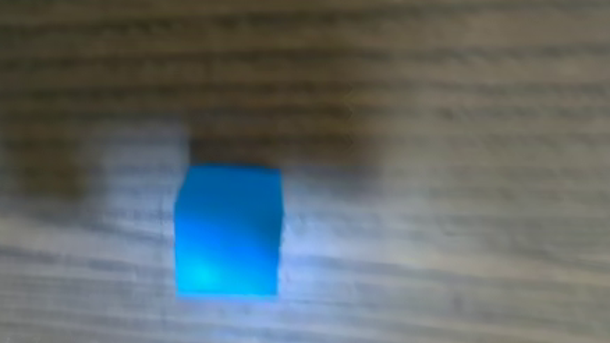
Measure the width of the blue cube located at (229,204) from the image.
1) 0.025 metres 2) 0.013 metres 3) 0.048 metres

1

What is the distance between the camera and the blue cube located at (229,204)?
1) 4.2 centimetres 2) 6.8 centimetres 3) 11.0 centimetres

3

